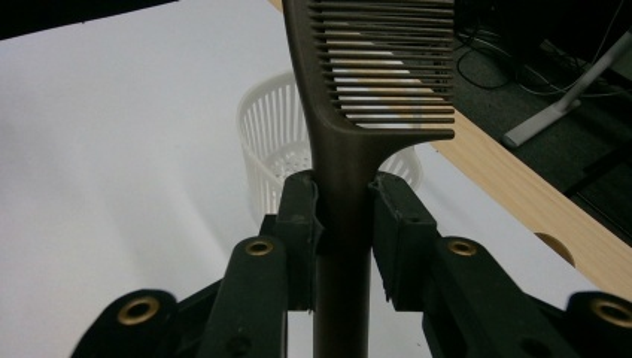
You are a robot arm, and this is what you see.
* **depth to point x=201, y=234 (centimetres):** 27.4
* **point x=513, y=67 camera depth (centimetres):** 149.0
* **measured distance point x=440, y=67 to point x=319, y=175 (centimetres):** 4.6
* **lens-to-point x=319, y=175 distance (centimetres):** 9.3
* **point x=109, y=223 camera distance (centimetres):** 27.1
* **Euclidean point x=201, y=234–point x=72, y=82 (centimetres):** 24.7
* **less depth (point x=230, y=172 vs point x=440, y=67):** point x=440, y=67
